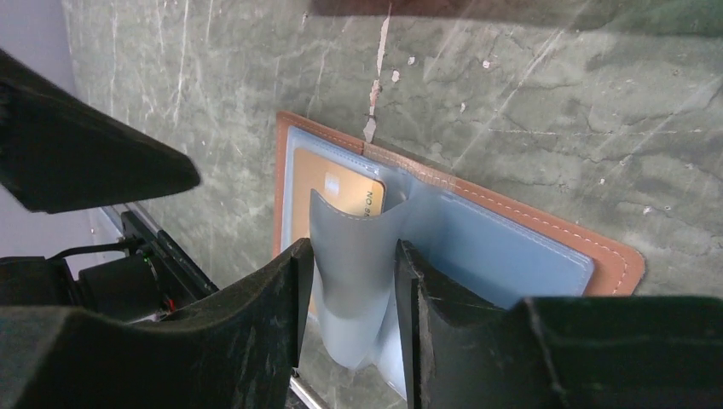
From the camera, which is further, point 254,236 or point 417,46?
point 254,236

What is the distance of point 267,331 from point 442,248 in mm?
73

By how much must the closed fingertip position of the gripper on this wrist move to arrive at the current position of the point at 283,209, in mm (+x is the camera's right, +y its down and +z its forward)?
(-40, -15, 51)

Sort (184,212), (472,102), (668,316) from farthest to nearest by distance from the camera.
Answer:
(184,212) > (472,102) > (668,316)

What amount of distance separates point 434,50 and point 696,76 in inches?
2.82

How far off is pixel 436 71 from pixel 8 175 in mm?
161

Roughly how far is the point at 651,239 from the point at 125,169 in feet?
0.556

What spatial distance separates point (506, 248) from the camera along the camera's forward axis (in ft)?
0.386

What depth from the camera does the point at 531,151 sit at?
4.42 inches

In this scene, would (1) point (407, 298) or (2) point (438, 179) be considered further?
(2) point (438, 179)

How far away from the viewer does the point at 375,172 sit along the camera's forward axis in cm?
14.4

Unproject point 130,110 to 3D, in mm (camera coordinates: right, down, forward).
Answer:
(-228, -89, 351)

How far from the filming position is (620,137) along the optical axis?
3.79 inches

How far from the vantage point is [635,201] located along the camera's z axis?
0.318 feet

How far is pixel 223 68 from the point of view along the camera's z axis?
0.221m

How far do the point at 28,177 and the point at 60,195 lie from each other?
1.1 centimetres

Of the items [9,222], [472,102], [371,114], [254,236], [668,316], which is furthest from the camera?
[9,222]

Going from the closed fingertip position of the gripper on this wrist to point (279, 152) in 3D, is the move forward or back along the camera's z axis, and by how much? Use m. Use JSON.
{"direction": "forward", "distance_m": 0.051}

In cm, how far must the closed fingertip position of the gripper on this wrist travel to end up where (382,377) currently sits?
7.7

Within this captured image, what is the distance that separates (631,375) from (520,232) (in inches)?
3.49

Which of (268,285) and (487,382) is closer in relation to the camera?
(487,382)

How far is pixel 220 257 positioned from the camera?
284 mm

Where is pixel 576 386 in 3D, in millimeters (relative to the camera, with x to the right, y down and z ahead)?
(16, 14, 29)

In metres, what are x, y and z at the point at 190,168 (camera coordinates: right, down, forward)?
(-0.067, -0.013, 0.138)

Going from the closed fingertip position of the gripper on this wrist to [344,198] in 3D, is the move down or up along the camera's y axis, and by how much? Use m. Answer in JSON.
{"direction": "up", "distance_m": 0.020}

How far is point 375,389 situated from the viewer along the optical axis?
189 millimetres

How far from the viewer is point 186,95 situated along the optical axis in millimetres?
264
